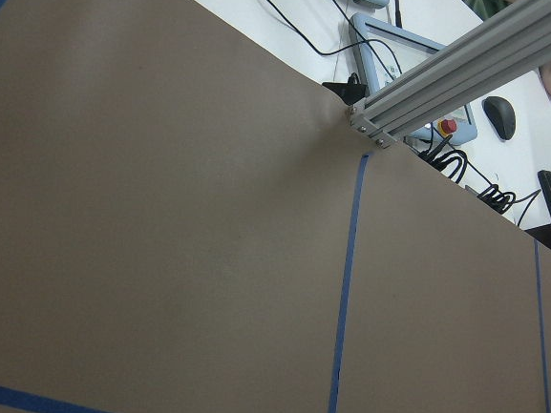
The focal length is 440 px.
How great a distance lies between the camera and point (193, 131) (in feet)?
1.379

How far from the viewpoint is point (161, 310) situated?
0.353 meters

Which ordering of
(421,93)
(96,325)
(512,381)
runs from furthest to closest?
(512,381) → (421,93) → (96,325)

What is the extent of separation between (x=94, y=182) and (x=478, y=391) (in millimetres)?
507

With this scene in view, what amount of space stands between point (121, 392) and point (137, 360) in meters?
0.024

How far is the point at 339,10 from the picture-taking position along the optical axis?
0.797 meters

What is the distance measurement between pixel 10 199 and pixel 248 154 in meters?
0.217

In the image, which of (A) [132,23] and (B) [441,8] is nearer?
(A) [132,23]

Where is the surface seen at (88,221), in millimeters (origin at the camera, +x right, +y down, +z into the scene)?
(-144, 12, 340)

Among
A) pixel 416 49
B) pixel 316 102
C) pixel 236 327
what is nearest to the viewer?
pixel 236 327

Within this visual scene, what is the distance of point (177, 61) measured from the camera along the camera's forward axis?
0.433 meters

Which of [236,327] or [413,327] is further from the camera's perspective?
[413,327]

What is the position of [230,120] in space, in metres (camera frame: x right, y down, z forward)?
(-0.046, -0.087, 0.450)

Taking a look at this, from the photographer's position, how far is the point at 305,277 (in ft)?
1.465

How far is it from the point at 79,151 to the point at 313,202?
0.241 metres

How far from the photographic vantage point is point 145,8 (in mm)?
429

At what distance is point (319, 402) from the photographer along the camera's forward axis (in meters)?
0.412

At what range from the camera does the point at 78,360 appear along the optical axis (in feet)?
1.013

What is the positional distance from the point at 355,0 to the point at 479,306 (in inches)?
22.78

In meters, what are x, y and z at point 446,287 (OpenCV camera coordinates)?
(0.220, 0.104, 0.575)

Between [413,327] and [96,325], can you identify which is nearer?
[96,325]

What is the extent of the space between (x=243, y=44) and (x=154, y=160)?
0.187 meters

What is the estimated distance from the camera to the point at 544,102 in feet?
4.123
